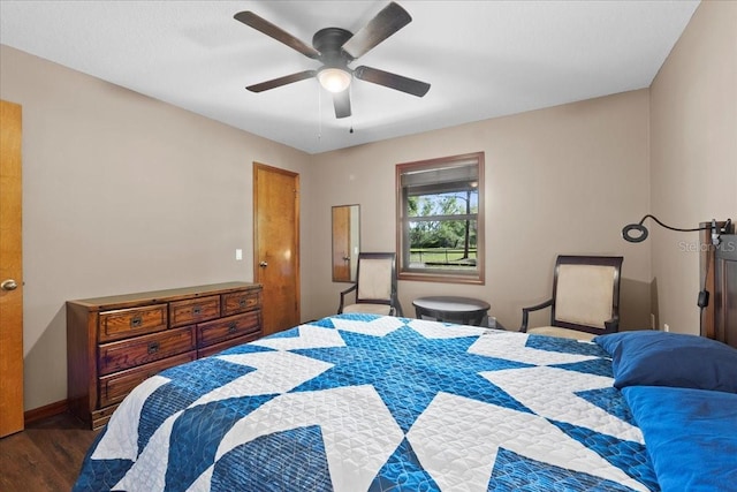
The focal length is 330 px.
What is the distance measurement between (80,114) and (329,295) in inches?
126

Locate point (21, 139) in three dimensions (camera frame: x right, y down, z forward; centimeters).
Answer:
(-234, -71, 222)

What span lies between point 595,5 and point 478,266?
7.83 ft

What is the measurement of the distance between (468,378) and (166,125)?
11.0 ft

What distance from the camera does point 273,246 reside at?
13.9 feet

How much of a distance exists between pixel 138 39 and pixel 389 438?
2731 mm

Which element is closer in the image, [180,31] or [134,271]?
[180,31]

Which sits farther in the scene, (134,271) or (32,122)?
(134,271)

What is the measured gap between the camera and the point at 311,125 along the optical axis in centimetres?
366

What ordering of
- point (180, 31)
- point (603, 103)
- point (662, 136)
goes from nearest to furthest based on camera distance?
point (180, 31), point (662, 136), point (603, 103)

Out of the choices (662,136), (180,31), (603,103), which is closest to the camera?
(180,31)

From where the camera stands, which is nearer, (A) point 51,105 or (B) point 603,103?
(A) point 51,105

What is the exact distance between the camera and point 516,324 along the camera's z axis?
341 cm

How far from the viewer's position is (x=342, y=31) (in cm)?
203

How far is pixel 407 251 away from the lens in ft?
13.8

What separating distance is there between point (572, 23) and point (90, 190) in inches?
143

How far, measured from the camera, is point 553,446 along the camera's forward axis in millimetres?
856

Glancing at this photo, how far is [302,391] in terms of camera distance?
3.88 ft

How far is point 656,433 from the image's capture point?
2.65 ft

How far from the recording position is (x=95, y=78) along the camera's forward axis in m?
2.62

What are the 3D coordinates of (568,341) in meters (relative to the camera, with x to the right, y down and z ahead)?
(1.09, 0.52, 1.81)

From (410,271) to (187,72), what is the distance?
9.84 feet

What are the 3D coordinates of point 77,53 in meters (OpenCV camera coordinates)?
(-2.02, -1.34, 2.30)
